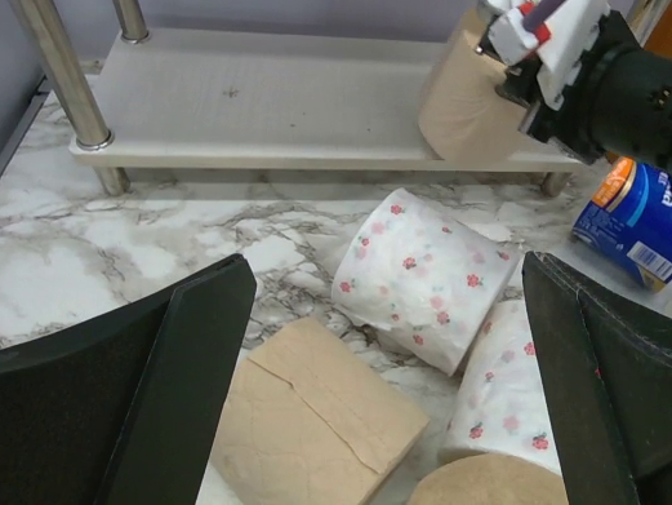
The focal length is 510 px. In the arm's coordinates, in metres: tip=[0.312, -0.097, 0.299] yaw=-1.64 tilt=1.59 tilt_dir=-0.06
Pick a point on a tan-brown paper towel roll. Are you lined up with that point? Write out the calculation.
Tan-brown paper towel roll: pixel (312, 433)
Spot straight below the gripper: (355, 443)
Error right in the picture ≈ -0.024 m
Error up in the picture ≈ 0.004 m
Picture right, in the arm's axes = (cos(yaw), sin(yaw)) = (cos(-1.64), sin(-1.64)) = (-0.069, -0.998)
Picture up, in the arm's axes = (-sin(yaw), cos(yaw)) = (0.998, -0.069)
Move = error right * picture right + error up * picture up = -0.024 * (-0.069, -0.998) + 0.004 * (0.998, -0.069) = (0.006, 0.024) m
Goal = tip + move = (0.312, -0.097) + (0.006, 0.024) = (0.318, -0.073) m
Length of the move = sqrt(0.006^2 + 0.024^2) = 0.025 m
Lined up (within 0.02 m)? 0.025 >= 0.02, so no
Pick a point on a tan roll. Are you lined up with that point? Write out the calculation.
Tan roll: pixel (467, 123)
Spot straight below the gripper: (355, 443)
Error right in the picture ≈ 0.075 m
Error up in the picture ≈ 0.244 m
Picture right, in the arm's axes = (cos(yaw), sin(yaw)) = (cos(-1.64), sin(-1.64)) = (-0.069, -0.998)
Picture up, in the arm's axes = (-sin(yaw), cos(yaw)) = (0.998, -0.069)
Move = error right * picture right + error up * picture up = 0.075 * (-0.069, -0.998) + 0.244 * (0.998, -0.069) = (0.238, -0.092) m
Goal = tip + move = (0.312, -0.097) + (0.238, -0.092) = (0.550, -0.189) m
Length of the move = sqrt(0.238^2 + (-0.092)^2) = 0.255 m
Lined up (within 0.02 m)? 0.255 >= 0.02, so no
